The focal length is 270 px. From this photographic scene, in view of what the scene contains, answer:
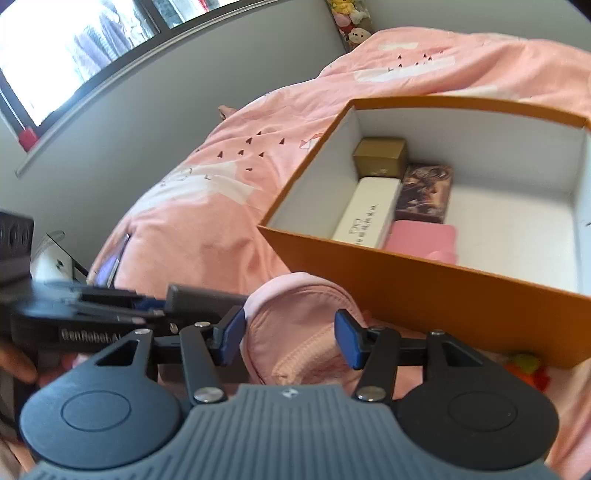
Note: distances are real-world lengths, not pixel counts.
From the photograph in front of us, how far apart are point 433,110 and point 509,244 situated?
0.165 meters

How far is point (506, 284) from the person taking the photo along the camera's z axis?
110mm

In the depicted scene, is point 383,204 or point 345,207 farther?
point 345,207

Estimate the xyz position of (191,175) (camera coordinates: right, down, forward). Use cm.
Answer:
(-14.8, -11.0, 38.7)

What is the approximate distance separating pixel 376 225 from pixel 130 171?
1218 mm

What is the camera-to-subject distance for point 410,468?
34 millimetres

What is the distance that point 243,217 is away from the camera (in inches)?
13.39

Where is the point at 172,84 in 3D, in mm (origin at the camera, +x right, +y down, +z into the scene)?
(-569, -798, 1076)

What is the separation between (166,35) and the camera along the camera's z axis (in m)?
0.983

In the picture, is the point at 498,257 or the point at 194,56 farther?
the point at 194,56

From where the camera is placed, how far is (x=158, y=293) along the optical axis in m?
0.239

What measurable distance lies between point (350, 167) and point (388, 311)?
18.3 cm

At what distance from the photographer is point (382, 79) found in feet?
1.459

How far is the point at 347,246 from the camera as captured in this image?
169 millimetres

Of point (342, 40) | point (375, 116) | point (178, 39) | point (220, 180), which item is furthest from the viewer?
point (342, 40)

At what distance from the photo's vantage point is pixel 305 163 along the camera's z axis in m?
0.252

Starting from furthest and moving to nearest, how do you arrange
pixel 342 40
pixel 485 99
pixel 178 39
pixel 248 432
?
pixel 342 40
pixel 178 39
pixel 485 99
pixel 248 432

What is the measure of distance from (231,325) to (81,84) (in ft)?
4.529

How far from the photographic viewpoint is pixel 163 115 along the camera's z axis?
1.112 meters

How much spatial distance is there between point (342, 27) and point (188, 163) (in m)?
1.892

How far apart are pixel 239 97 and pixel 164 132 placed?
461 mm

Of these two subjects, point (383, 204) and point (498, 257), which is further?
point (383, 204)

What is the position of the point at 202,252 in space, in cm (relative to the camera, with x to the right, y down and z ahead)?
(-9.1, 0.3, 27.8)
